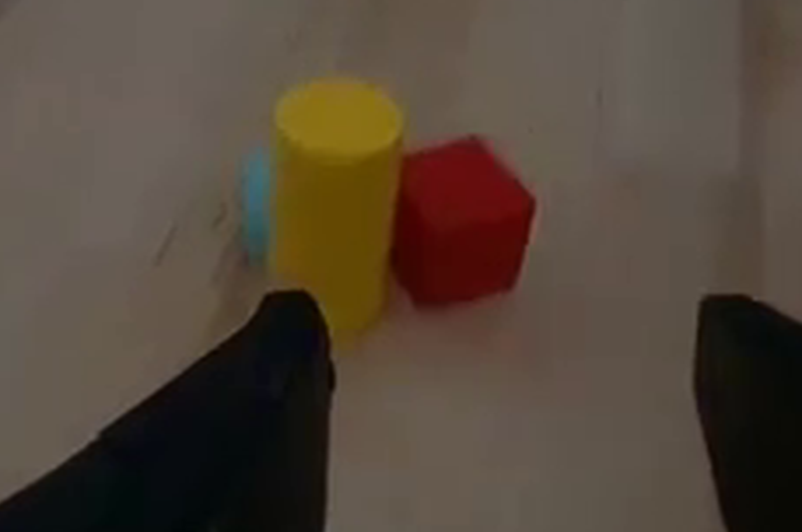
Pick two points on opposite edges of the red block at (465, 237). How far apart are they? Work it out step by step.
Real size: about 4.2 cm
Edge pixels: (465, 138), (465, 302)
Size in pixels = 302 - 138 = 164 px
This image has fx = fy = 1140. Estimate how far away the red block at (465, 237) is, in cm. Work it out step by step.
Distance = focal length * real size / size in pixels = 1140 * 4.2 / 164 = 29.2 cm
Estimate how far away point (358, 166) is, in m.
0.243
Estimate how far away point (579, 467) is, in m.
0.257
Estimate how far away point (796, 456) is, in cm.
8.5
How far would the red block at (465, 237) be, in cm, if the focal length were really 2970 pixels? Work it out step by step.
Distance = focal length * real size / size in pixels = 2970 * 4.2 / 164 = 76.1 cm
